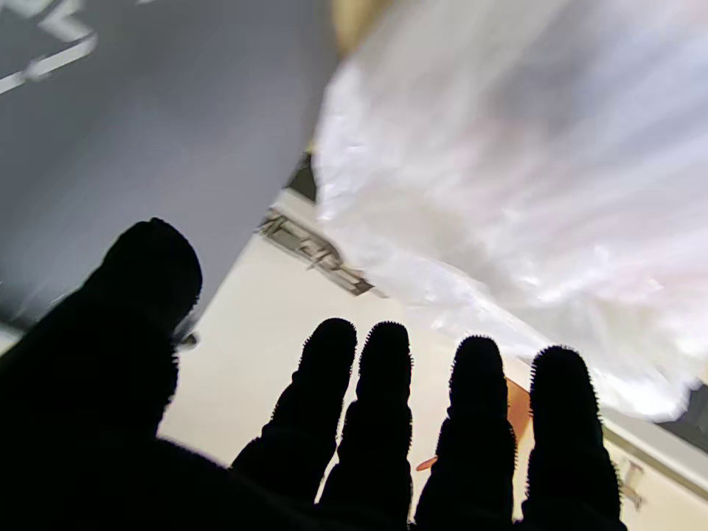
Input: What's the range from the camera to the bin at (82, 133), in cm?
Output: About 18.5 centimetres.
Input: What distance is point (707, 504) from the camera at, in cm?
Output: About 52.1 centimetres.
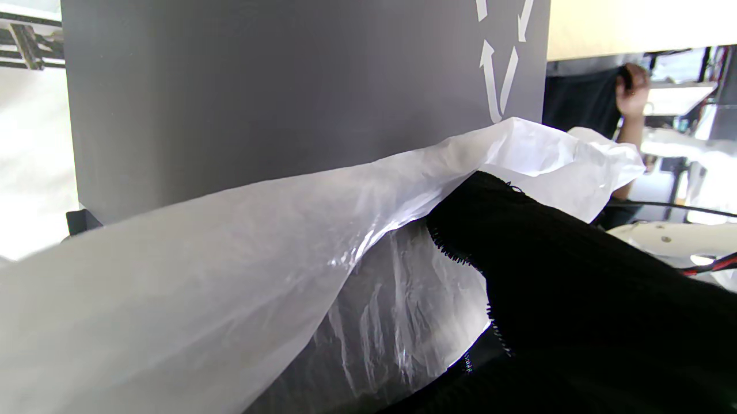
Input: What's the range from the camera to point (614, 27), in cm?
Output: About 53.5 centimetres.
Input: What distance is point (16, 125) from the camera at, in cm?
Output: About 26.3 centimetres.
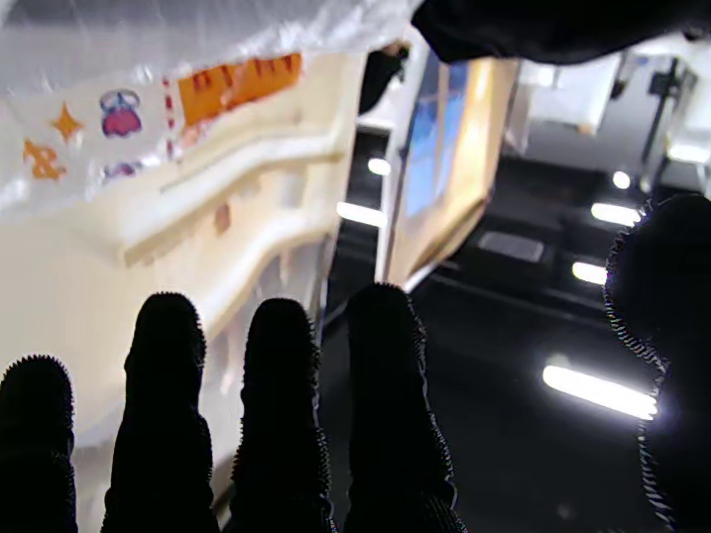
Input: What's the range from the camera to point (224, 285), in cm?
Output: About 80.3 centimetres.
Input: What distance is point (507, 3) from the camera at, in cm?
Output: About 25.0 centimetres.
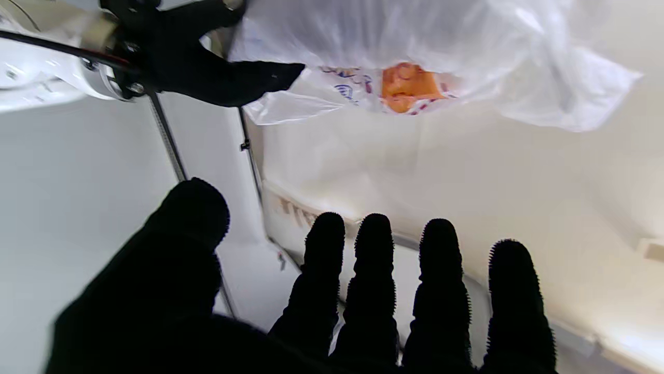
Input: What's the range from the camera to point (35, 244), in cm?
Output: About 88.3 centimetres.
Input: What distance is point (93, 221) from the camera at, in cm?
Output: About 100.0 centimetres.
